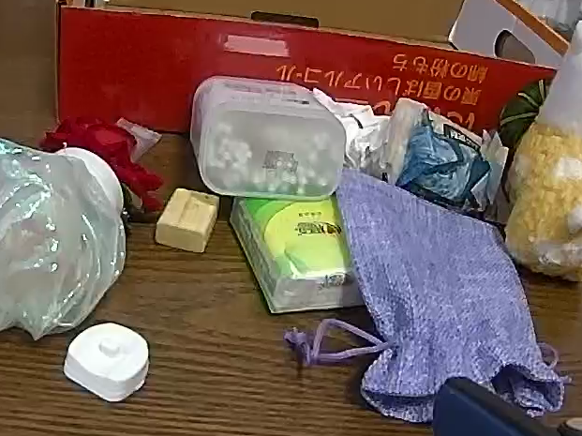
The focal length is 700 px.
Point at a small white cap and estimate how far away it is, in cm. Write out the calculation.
Location: (109, 363)
Opposite edges: (71, 341), (145, 379)
Size in pixels = sqrt((145 - 71)**2 + (379 - 341)**2) = 83 px
Actual size ~ 3.0 cm
Distance from the camera = focal length * actual size / size in pixels = 700 * 3.0 / 83 = 25.3 cm
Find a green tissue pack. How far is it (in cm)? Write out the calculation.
Location: (296, 250)
Opposite edges: (248, 264), (344, 240)
Size in pixels = sqrt((344 - 248)**2 + (264 - 240)**2) = 99 px
Actual size ~ 4.2 cm
Distance from the camera = focal length * actual size / size in pixels = 700 * 4.2 / 99 = 29.7 cm
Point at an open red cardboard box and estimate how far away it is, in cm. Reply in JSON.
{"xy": [291, 53], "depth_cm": 36.9}
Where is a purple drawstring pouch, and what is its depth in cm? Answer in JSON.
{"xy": [441, 297], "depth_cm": 27.1}
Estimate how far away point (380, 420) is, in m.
0.24
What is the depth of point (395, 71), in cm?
37.9
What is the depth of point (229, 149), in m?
0.31
